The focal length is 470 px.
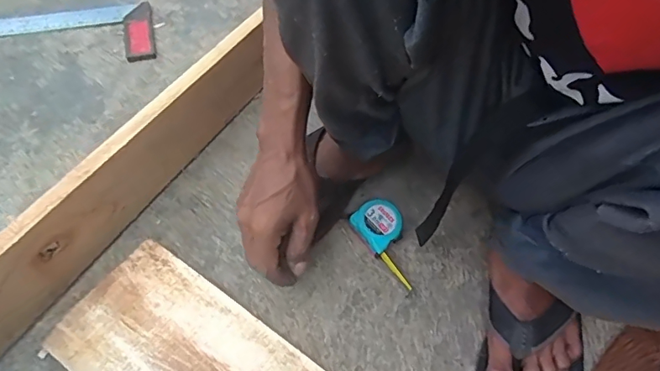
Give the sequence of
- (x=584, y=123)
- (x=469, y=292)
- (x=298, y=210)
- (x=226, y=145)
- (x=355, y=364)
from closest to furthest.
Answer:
(x=584, y=123), (x=298, y=210), (x=355, y=364), (x=469, y=292), (x=226, y=145)

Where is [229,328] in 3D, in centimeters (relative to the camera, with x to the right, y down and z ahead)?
(-10.6, 15.1, 49.3)

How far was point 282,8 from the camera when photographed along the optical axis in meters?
0.312

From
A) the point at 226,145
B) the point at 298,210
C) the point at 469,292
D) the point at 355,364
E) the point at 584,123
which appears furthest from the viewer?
the point at 226,145

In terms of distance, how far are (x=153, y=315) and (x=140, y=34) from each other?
436 millimetres

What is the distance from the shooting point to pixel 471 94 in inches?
14.89

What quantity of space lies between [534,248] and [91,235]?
44.9cm

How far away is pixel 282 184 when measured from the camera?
0.451 m

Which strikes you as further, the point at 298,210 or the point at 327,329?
the point at 327,329

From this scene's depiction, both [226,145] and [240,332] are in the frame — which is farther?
[226,145]

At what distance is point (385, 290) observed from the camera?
554 millimetres

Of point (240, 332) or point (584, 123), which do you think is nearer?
point (584, 123)

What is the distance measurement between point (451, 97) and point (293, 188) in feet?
0.549

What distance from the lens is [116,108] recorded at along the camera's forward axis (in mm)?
645

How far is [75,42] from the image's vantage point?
0.700 m

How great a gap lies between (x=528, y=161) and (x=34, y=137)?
589 mm

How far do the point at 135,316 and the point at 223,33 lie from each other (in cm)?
46.0

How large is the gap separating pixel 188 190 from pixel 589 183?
0.444m

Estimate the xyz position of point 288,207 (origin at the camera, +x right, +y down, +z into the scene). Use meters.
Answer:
(-0.040, 0.021, 0.449)

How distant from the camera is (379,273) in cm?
56.4

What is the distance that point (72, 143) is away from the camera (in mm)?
612

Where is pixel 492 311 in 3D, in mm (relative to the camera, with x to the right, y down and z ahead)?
(181, 140, 521)

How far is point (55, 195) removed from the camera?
1.416 ft
